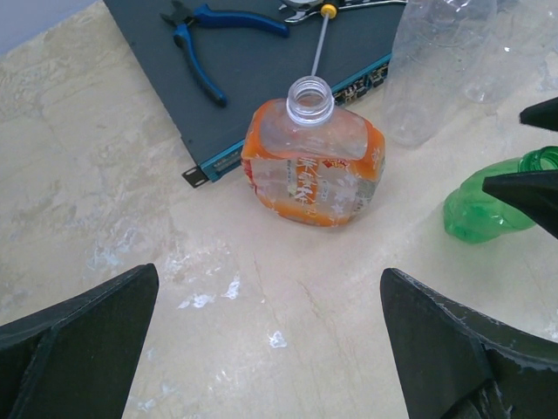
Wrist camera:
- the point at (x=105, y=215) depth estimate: 43.8 cm
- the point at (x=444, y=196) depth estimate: 39.9 cm
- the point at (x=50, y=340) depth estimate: 8.1 cm
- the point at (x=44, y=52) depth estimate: 51.4 cm
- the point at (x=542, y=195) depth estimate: 23.0 cm
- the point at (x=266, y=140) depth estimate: 28.2 cm
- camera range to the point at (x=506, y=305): 36.3 cm
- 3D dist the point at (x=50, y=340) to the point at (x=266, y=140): 22.0 cm
